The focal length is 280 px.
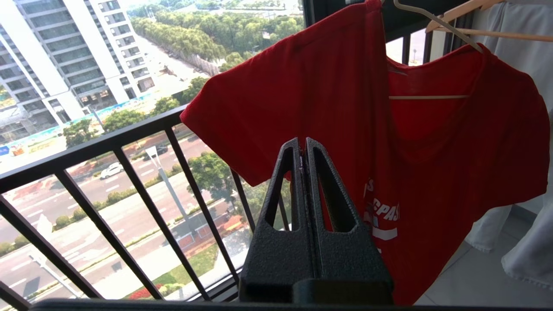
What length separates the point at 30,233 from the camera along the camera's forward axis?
0.678m

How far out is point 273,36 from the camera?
32.27 inches
